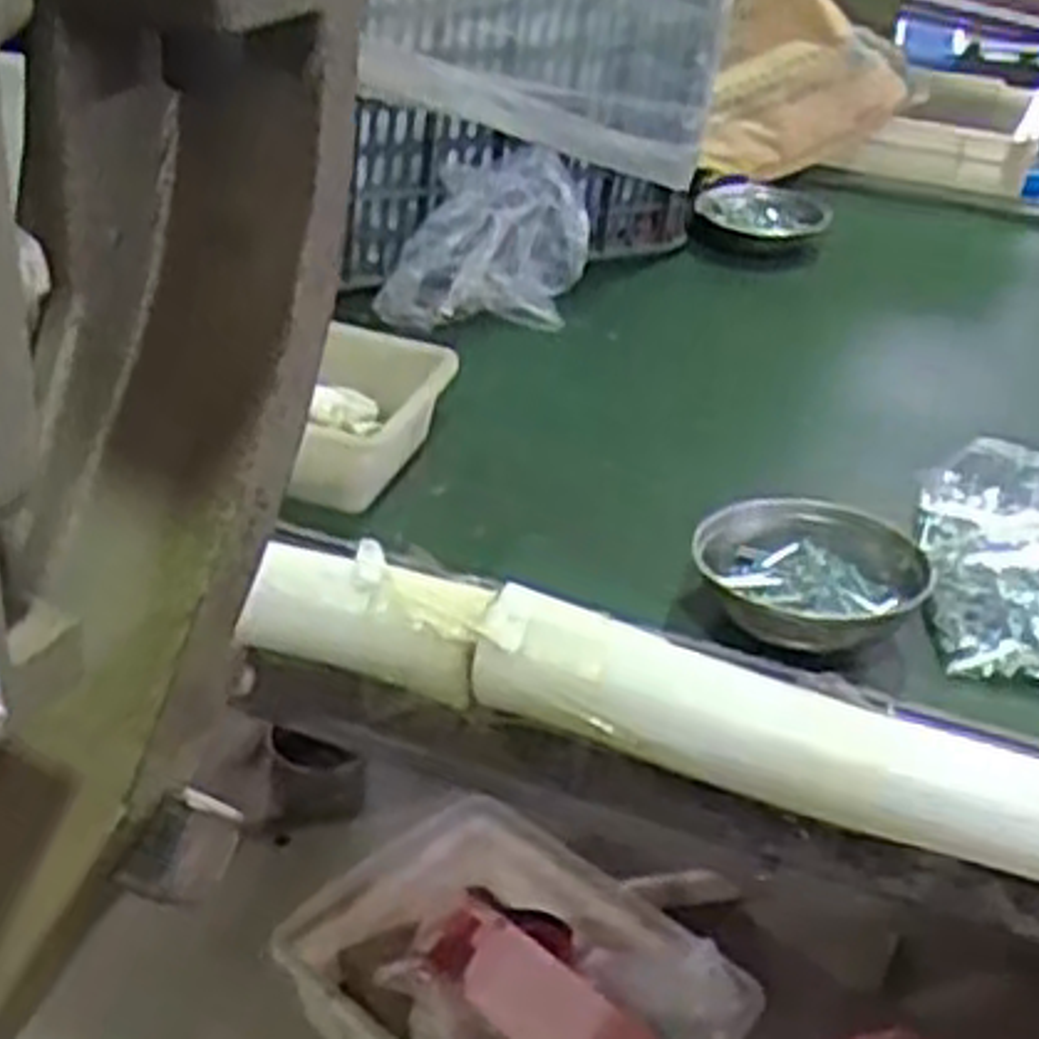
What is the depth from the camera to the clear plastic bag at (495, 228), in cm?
133.3
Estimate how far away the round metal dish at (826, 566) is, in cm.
96.3
